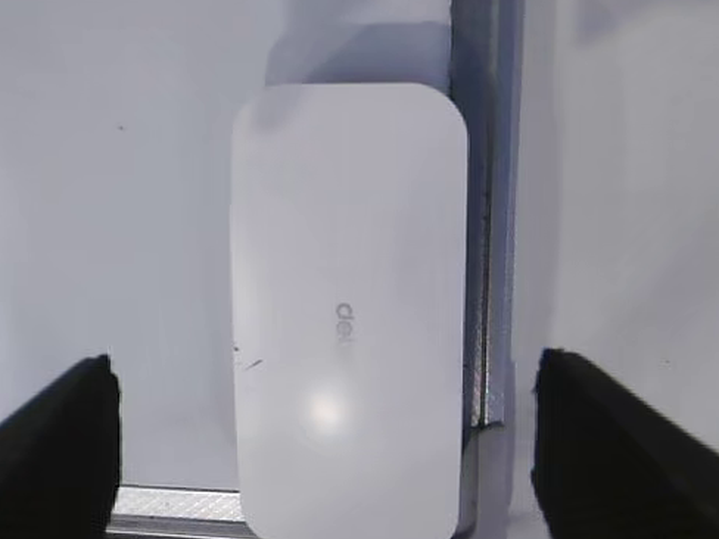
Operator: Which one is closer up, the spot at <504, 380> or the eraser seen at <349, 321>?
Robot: the eraser seen at <349, 321>
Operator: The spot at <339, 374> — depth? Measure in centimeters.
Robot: It's roughly 18.8 centimeters from the lens.
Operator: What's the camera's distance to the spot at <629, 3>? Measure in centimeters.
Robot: The spot at <629, 3> sits about 20.2 centimeters away.
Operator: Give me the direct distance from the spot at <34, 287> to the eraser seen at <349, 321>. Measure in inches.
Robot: It's about 4.1 inches.
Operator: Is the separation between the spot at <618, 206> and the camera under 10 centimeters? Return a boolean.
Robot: False
